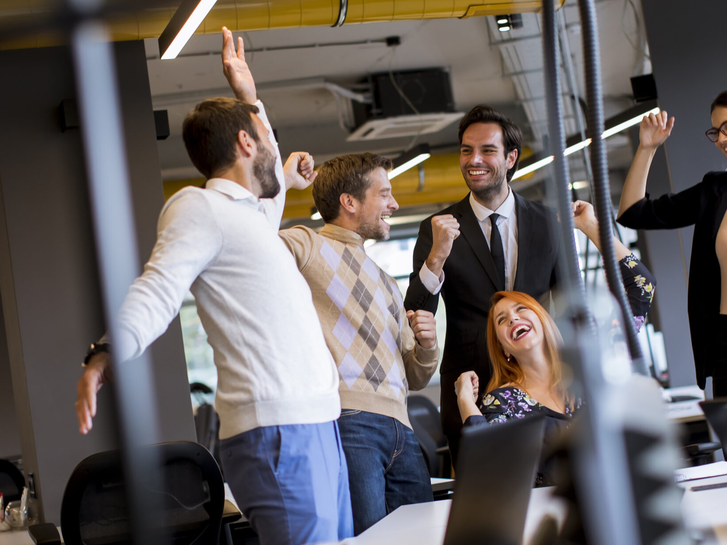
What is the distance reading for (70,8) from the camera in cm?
74

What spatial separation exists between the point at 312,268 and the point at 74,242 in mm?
2617

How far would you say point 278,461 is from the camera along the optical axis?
179 centimetres

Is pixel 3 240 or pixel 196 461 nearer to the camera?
pixel 196 461

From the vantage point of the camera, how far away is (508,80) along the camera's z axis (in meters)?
8.62

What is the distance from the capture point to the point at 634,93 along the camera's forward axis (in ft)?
16.0

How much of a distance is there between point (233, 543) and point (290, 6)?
292 centimetres

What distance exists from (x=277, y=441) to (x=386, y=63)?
21.1 ft

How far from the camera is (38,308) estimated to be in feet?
15.7

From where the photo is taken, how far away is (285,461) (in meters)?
1.79

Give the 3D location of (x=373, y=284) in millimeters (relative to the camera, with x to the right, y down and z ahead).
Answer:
(27, 33, 2546)

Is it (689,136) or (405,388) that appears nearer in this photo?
(405,388)

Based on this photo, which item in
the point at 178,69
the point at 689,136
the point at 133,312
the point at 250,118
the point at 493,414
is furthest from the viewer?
the point at 178,69

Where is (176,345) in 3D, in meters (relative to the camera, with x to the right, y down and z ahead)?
(-1.02, 0.40, 4.98)

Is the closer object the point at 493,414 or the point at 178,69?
the point at 493,414

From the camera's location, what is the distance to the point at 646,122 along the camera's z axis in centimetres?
265

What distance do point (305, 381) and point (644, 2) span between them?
358 cm

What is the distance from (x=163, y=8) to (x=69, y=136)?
4.27 meters

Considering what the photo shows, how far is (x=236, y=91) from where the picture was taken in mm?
2120

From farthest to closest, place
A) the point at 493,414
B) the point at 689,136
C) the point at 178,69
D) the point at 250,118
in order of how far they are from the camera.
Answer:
the point at 178,69, the point at 689,136, the point at 493,414, the point at 250,118

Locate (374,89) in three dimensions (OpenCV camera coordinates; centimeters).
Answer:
(10, -160, 800)

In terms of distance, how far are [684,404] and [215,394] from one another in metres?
3.24

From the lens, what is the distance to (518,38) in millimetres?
6428
